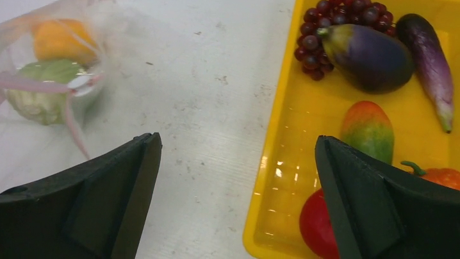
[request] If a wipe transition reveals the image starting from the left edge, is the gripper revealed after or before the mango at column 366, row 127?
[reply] Before
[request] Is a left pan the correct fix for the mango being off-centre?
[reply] No
